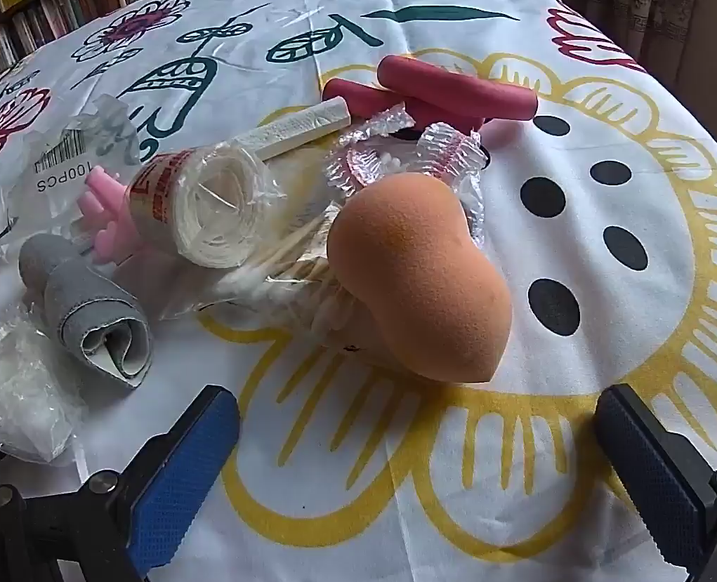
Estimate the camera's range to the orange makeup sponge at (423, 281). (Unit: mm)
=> It's 97 mm away.
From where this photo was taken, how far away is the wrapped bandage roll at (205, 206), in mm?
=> It's roughly 117 mm from the lens.
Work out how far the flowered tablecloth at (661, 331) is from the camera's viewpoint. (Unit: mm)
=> Estimated at 110 mm.
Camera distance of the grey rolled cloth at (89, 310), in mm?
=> Approximately 109 mm.
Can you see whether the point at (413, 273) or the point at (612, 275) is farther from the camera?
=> That's the point at (612, 275).
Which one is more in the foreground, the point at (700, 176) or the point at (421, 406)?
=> That's the point at (421, 406).
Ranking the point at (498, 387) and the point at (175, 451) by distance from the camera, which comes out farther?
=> The point at (498, 387), it's more distant.
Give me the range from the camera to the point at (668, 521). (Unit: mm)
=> Roughly 61 mm.
